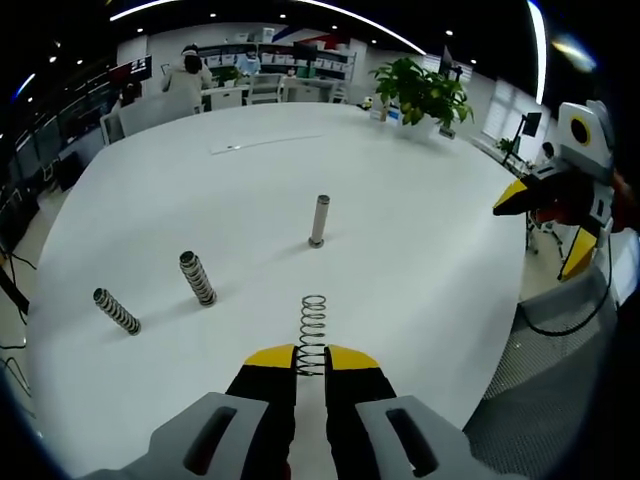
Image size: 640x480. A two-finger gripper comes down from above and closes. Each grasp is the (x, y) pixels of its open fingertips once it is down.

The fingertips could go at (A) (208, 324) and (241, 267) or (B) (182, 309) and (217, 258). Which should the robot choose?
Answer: B

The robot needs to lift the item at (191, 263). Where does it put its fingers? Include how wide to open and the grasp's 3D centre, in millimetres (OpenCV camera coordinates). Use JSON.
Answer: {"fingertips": [[180, 284], [219, 279]], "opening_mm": 35, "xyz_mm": [-90, 25, 147]}

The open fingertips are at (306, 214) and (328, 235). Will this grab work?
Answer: Yes

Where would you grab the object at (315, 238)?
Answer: [[300, 219], [338, 227]]

